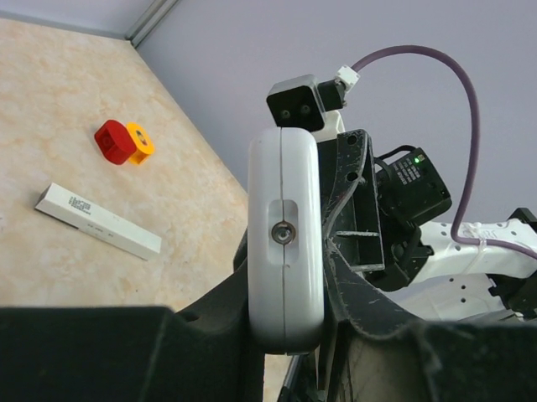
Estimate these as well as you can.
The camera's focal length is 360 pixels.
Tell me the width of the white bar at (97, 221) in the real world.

Approximately 0.036 m.

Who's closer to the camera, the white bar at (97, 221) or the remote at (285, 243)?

The remote.

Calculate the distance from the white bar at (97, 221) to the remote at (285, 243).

Approximately 0.424 m.

